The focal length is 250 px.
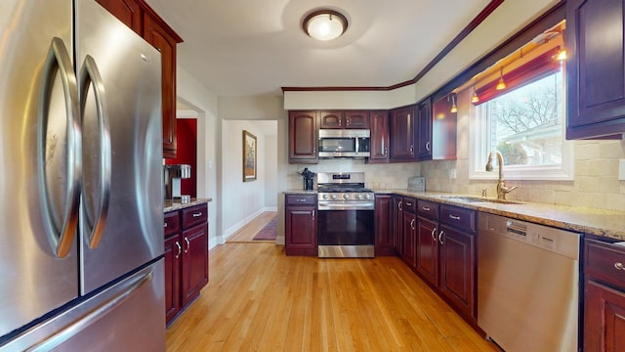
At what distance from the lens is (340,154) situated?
3689 mm

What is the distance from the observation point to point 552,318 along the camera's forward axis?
1.22 metres

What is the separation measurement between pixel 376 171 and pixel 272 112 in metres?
1.94

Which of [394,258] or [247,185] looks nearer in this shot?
[394,258]

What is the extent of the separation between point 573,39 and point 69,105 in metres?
2.15

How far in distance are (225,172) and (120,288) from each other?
3.41m

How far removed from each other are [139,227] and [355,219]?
106 inches

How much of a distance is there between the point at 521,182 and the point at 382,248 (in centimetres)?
178

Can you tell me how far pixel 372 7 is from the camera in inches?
76.2

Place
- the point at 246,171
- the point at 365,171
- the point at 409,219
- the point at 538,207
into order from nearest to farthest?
the point at 538,207 → the point at 409,219 → the point at 365,171 → the point at 246,171

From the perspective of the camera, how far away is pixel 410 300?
224 cm

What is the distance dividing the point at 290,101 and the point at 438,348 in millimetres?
3249

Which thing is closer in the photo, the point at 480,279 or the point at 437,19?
the point at 480,279

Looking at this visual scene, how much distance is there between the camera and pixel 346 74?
3219 millimetres

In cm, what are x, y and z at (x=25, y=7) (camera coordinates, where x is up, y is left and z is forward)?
(43, 74, 65)

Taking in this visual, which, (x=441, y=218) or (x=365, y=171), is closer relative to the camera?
(x=441, y=218)

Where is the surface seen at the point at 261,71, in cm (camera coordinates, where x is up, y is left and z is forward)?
(129, 64, 314)

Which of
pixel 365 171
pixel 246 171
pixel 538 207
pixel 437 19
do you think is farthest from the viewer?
pixel 246 171

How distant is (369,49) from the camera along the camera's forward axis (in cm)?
258

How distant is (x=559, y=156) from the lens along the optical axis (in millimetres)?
1855

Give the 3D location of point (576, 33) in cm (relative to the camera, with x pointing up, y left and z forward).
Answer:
(72, -134, 128)

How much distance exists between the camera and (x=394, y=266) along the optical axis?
307 centimetres

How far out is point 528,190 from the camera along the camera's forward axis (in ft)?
6.71
